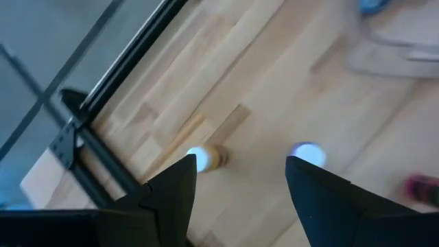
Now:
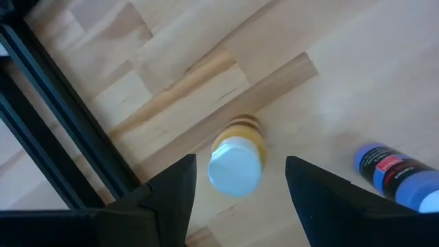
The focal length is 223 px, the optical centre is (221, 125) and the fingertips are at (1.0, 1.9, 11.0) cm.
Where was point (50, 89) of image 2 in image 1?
[105, 158]
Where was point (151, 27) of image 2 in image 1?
[157, 111]
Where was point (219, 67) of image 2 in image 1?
[197, 123]
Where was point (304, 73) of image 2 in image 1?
[243, 114]
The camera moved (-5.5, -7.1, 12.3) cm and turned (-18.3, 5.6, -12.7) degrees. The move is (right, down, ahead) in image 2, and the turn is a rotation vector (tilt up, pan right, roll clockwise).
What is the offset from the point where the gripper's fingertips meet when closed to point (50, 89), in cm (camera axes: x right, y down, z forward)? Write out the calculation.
Same point in image 1: (105, 158)
Lens distortion: small
With the camera's turn undone = (105, 158) rotated by (18.3, -5.6, 12.7) degrees = (76, 55)
Shift in y = 55 - 89 = -34 px
Pixels from centre = 55 - 125 = -70 px
Depth = (focal length · move down - pixels from centre · move ahead) / shift = (223 · (-7.1) - (-70) · 12.3) / (-34) = (-1583.3 - (-861)) / (-34) = -722.3 / (-34) = 21.2 cm
Right of the camera ≈ -16.5 cm
Down from the camera ≈ -3.5 cm
Offset = (right, down, depth) - fingertips = (-16.5, -3.5, 21.2) - (1.0, 1.9, 11.0) = (-17.5, -5.4, 10.2) cm
Between the fingers? no
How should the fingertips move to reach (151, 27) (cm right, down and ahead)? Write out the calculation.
Same point in image 1: (157, 111)
Lens distortion: small
With the camera's turn undone = (157, 111) rotated by (18.3, -5.6, 12.7) degrees = (140, 15)
Shift in y = 15 - 27 = -12 px
Pixels from centre = 15 - 125 = -110 px
Depth = (focal length · move down - pixels from centre · move ahead) / shift = (223 · (-7.1) - (-110) · 12.3) / (-12) = (-1583.3 - (-1353)) / (-12) = -230.3 / (-12) = 19.2 cm
Right of the camera = (x - centre x) · depth / focal length = (151 - 221) · 19.2 / 223 = -6.0 cm
Down from the camera = (y - centre y) · depth / focal length = (27 - 125) · 19.2 / 223 = -8.4 cm
Offset = (right, down, depth) - fingertips = (-6.0, -8.4, 19.2) - (1.0, 1.9, 11.0) = (-7.0, -10.3, 8.2) cm
Between the fingers? no
